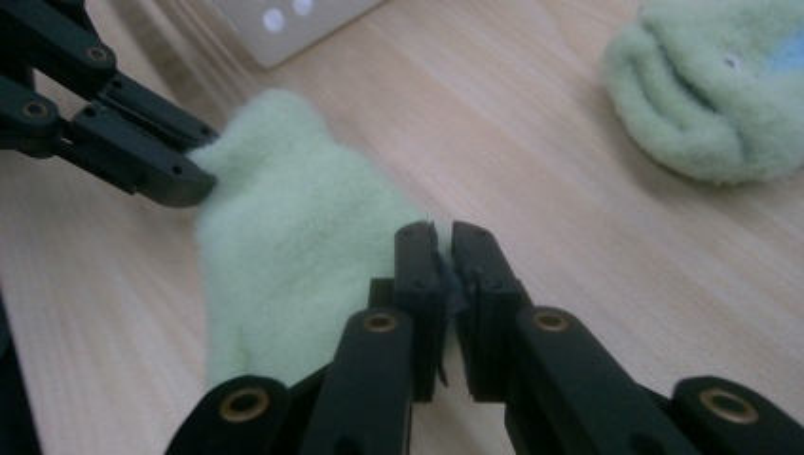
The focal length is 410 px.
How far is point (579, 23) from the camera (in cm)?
18.2
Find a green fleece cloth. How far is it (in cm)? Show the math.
Pixel: (302, 213)
Edges: (207, 313), (357, 155)
Size in pixels = √((357 - 207)² + (313 - 155)²) = 218 px
Real size ≈ 6.0 cm
Depth = focal length × real size / size in pixels = 410 × 6.0 / 218 = 11.3 cm
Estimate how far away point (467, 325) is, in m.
0.082
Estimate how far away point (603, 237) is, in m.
0.137
